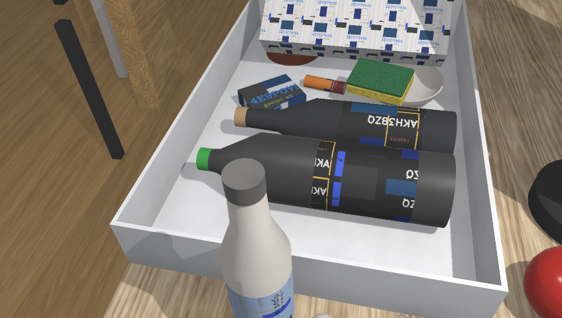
Order the bottle at pixel (254, 247) and the point at (325, 224) by distance to the camera: which is closest?
The bottle at pixel (254, 247).
distance the bottle at pixel (254, 247) and the point at (325, 224)
(in inches)
9.1 inches.
Compute the depth of the sponge at pixel (380, 81) in camera coordinates. (in inches)
25.9 inches.
60 inches — is the box at pixel (272, 94) closer than that to the camera?
Yes.
Say how far the sponge at pixel (380, 81) is from the point at (261, 145). (in inches)
9.4 inches.
what's the real distance the point at (523, 34) to the box at pixel (272, 94)
(in inches)
20.8 inches.
farther from camera: the point at (96, 95) or the point at (358, 134)?
The point at (96, 95).
